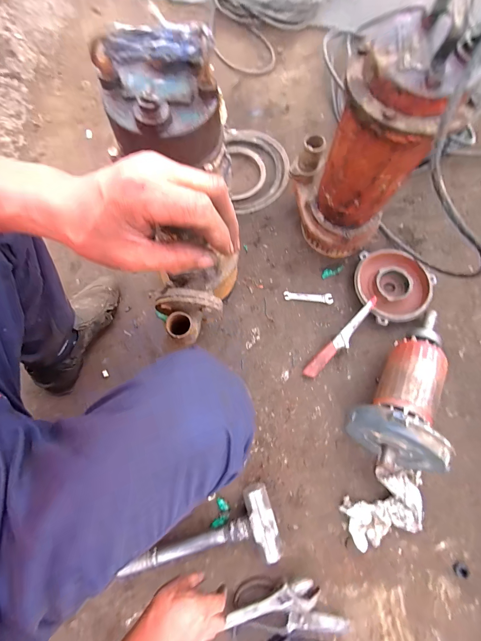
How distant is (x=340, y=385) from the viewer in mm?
678

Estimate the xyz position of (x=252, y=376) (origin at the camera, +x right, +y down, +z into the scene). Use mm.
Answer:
(28, 132, 684)

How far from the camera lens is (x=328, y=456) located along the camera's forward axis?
2.077ft

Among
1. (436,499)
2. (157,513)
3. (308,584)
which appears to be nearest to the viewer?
(157,513)

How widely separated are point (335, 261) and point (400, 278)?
0.162 metres

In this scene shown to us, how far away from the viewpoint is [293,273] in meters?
0.748

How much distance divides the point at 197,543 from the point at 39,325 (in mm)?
506

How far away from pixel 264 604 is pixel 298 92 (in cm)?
125.7

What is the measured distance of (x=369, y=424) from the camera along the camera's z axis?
0.537 meters

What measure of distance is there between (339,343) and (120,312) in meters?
0.529

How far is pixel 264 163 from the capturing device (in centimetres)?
82.1

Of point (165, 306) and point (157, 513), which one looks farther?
point (165, 306)

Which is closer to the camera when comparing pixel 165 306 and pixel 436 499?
pixel 165 306

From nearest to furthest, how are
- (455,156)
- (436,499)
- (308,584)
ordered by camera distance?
(308,584)
(436,499)
(455,156)

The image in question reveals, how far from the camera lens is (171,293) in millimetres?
550

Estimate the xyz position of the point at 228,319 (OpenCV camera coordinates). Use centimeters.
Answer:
(-2.9, -0.2, 70.6)

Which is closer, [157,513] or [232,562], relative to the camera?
[157,513]

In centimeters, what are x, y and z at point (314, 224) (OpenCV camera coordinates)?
(17.2, -22.5, 68.3)

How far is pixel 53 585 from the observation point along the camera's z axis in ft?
0.836

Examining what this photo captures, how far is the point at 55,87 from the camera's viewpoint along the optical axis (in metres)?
0.892

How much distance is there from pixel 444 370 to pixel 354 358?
17.8cm

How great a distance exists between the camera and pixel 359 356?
27.33 inches

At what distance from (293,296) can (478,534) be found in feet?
2.077
